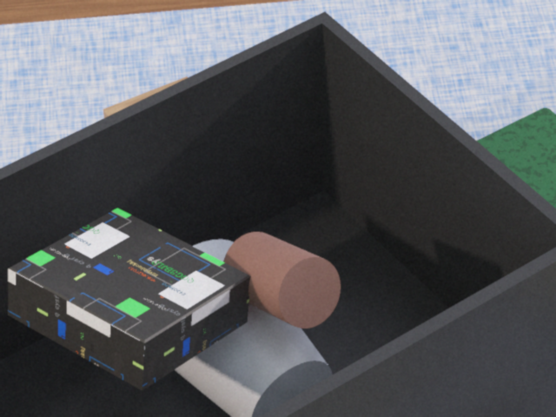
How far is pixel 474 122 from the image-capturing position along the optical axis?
1.159m

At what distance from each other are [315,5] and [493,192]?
0.299 metres

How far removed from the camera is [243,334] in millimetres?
968

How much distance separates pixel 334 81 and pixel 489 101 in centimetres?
14.9

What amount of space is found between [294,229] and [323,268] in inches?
6.41

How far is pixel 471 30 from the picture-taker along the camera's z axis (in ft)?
3.987

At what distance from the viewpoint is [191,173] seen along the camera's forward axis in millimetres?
1044

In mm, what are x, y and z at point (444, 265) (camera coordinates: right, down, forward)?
(83, 28, 1042)

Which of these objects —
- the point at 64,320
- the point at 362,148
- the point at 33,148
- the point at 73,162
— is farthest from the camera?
the point at 33,148

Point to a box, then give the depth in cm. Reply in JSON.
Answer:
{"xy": [129, 297], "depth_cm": 92.4}

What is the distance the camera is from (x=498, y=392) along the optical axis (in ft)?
3.137

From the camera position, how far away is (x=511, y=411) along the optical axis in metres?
0.974

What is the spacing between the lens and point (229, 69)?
3.330 ft

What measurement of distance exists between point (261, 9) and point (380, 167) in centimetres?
21.3

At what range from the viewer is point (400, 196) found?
1.049 metres

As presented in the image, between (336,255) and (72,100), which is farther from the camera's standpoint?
(72,100)

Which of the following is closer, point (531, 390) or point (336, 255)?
point (531, 390)

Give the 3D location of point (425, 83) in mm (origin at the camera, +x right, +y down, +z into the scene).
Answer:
(84, -71, 1183)
